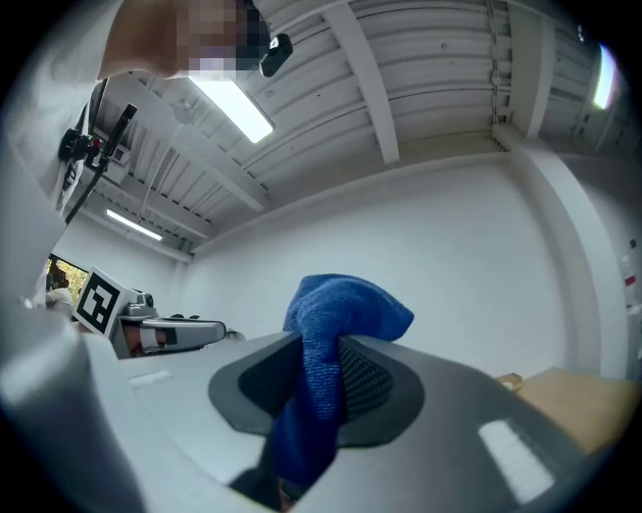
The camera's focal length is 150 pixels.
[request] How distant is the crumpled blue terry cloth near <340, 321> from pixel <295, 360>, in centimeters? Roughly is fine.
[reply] about 3 cm
